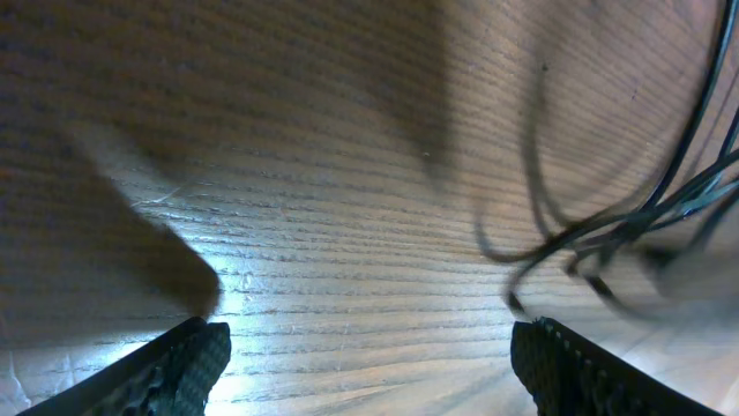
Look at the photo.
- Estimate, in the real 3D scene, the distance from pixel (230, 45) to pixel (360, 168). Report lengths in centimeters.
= 4.5
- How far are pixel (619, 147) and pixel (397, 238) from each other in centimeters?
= 12.8
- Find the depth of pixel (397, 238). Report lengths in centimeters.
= 12.4
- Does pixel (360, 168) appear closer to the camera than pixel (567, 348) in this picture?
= No.
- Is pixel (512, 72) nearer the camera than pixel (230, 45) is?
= No.
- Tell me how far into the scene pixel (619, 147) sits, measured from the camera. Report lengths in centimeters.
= 17.7
